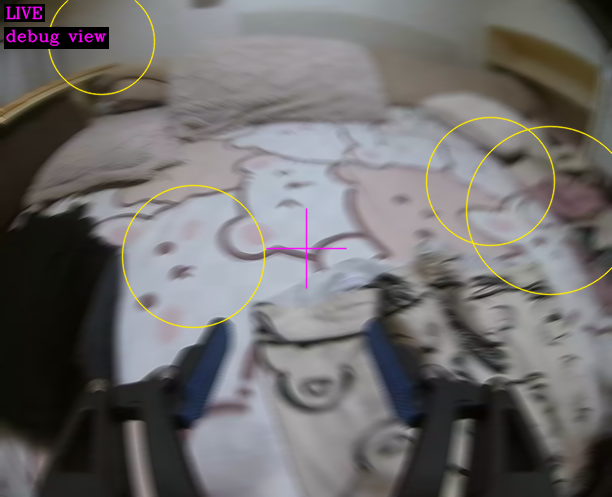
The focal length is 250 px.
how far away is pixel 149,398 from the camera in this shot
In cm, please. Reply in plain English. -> Close to 5.5 centimetres.
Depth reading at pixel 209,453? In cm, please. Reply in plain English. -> Somewhere near 13.8 centimetres.
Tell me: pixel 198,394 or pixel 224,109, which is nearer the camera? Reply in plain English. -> Should be pixel 198,394.
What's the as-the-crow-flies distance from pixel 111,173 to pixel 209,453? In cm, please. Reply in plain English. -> Just about 51.7 centimetres.
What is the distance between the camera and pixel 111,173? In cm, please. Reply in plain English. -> Approximately 38.4 centimetres.
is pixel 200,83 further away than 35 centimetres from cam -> yes
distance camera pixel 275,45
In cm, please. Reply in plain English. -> Depth: 58.6 centimetres.
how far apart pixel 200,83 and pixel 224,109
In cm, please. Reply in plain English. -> It's about 11.3 centimetres.
